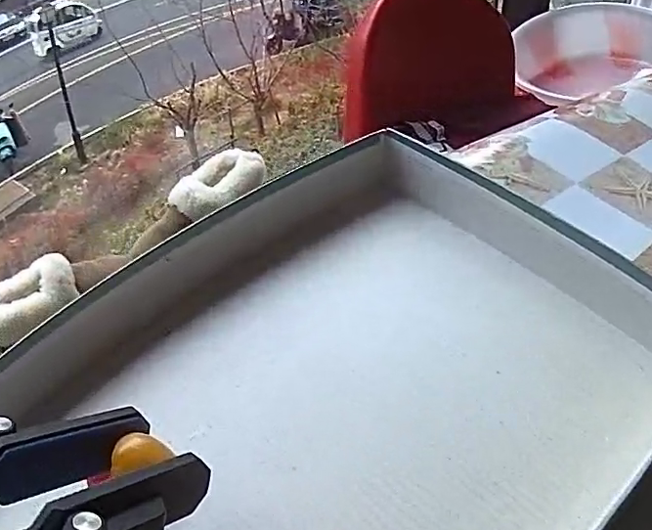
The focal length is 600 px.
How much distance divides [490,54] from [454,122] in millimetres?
139

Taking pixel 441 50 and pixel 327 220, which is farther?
pixel 441 50

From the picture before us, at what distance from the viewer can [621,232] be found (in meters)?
0.317

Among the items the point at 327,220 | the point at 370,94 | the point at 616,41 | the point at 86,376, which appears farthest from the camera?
the point at 616,41

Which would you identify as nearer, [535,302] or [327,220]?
[535,302]

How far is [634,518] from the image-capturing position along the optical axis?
182mm

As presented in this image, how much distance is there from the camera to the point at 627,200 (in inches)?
13.47

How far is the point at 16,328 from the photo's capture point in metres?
0.729

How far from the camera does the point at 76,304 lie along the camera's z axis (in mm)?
241

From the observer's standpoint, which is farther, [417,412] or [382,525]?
[417,412]

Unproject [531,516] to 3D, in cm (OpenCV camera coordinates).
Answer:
(7.0, 8.6, 18.5)

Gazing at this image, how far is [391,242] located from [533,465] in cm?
14.0

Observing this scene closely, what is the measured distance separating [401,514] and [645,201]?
264mm

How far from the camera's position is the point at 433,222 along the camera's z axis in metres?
0.316

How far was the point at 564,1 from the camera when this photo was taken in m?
1.289

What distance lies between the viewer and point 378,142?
1.066 feet

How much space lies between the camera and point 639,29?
1.100 m

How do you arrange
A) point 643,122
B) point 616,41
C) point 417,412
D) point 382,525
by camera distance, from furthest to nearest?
point 616,41
point 643,122
point 417,412
point 382,525

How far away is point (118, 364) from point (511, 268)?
0.623ft

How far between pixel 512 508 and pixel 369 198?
19.3 centimetres

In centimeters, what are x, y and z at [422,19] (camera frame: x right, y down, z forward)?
(12.5, -38.8, 87.6)

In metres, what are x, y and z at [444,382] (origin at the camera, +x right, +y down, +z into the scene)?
(0.047, 0.047, 0.234)

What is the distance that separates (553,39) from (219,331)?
1.174m
